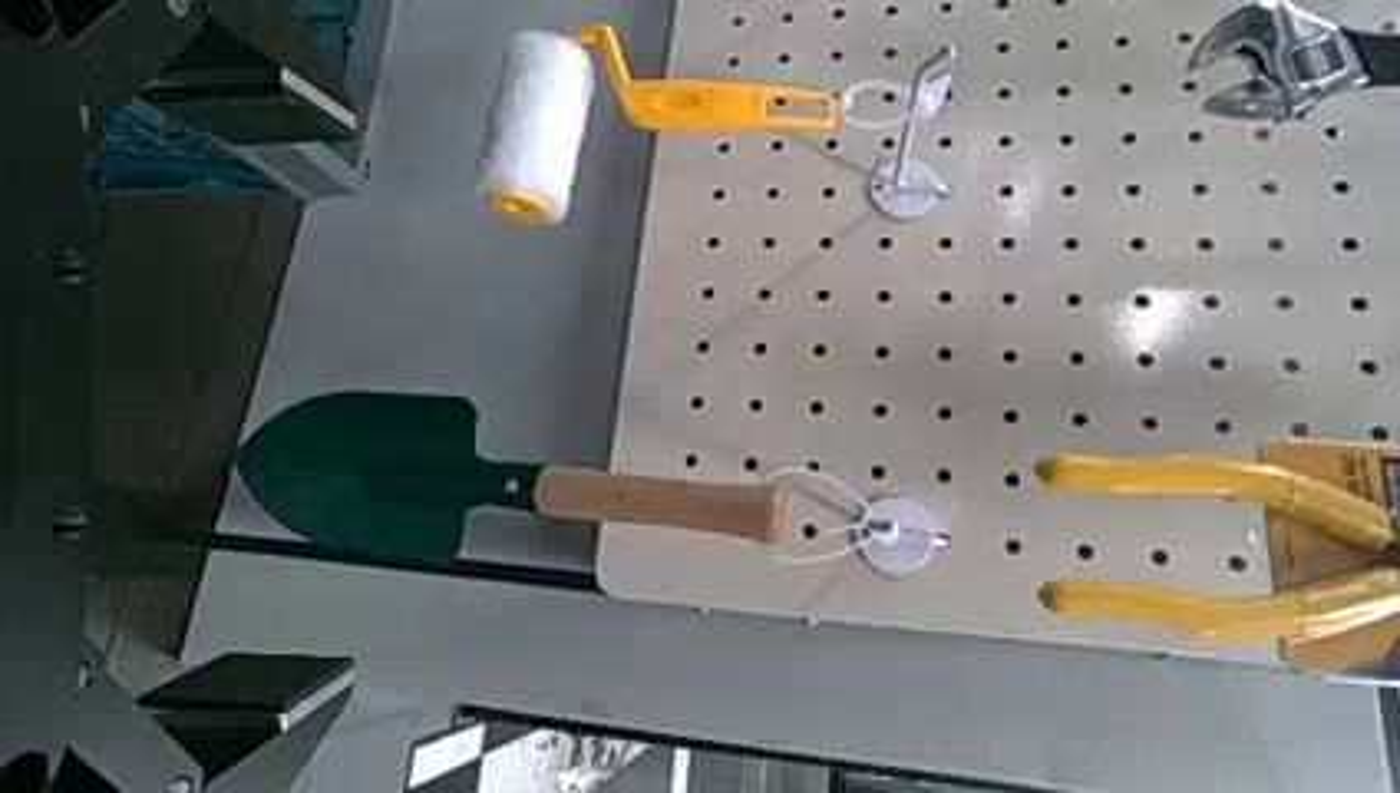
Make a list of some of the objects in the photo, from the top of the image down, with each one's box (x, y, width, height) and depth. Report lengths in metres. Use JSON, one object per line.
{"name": "white pegboard", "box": [598, 0, 802, 661], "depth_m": 0.332}
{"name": "metal adjustable wrench", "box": [1189, 0, 211, 122], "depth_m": 0.250}
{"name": "yellow paint roller", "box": [475, 23, 364, 202], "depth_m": 0.309}
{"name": "green garden trowel", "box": [238, 393, 554, 172], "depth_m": 0.261}
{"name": "yellow-handled pliers", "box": [1037, 456, 363, 185], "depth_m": 0.207}

